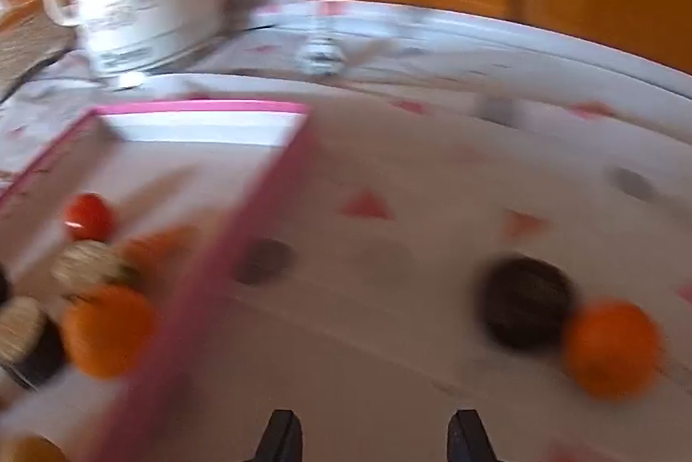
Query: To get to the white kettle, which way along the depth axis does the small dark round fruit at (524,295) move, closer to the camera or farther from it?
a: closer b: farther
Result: b
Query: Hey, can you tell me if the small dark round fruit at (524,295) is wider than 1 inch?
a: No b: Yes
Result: b
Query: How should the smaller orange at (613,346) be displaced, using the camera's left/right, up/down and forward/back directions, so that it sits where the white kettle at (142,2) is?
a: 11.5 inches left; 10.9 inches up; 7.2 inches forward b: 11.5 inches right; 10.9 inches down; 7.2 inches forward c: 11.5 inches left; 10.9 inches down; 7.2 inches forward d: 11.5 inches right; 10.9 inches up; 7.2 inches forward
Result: a
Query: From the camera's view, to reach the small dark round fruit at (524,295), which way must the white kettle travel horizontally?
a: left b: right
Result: b
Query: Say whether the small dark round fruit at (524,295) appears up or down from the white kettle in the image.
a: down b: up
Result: a
